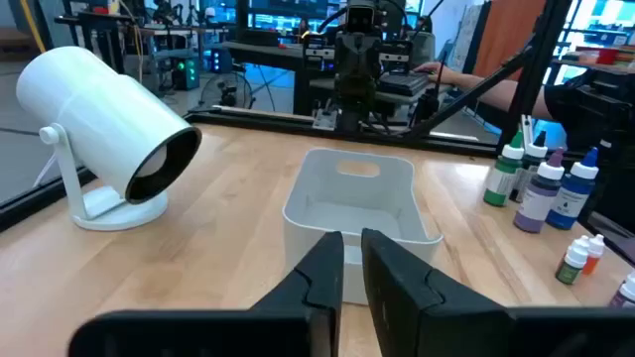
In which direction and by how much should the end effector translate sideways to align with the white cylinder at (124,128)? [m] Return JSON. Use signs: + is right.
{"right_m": -0.204}
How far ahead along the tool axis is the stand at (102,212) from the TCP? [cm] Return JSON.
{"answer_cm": 24.0}
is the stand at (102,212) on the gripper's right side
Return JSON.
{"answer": false}
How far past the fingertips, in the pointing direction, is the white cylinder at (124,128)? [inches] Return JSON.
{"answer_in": 8.6}
